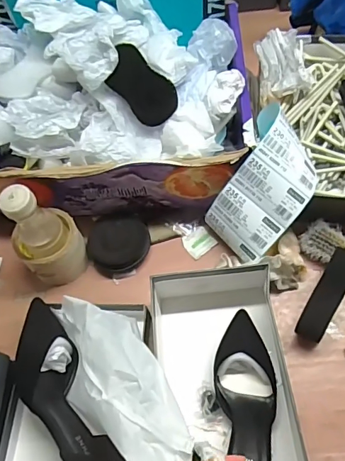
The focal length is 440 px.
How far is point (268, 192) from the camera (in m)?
0.590
